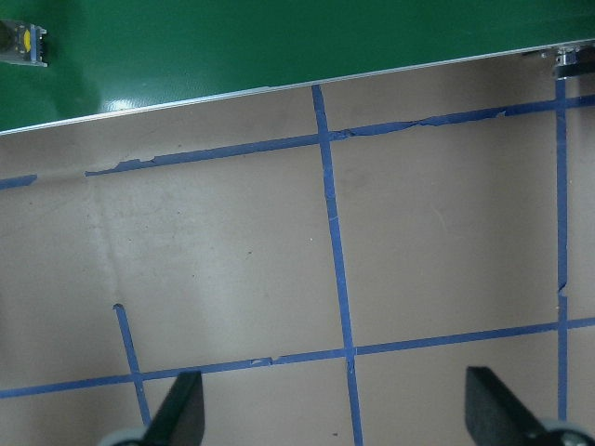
Prompt: Compare the point at 371,55 with the point at 511,197: which one is closer to the camera?
Response: The point at 371,55

Prompt: Depth comparison between the point at 575,76 and the point at 18,375: which is farther?
Response: The point at 18,375

Prompt: How far back from the lens is the point at 48,237? Roughly is fine. Write numbers in words.
Response: Forty-five centimetres

Prompt: What is the depth value of the point at 336,214? Roughly is fine. Write numbers in words.
Response: Forty-five centimetres

Prompt: How far away from the viewer does the point at 547,62 sit? Roughly is fine. Write numbers in words.
Response: Forty-two centimetres

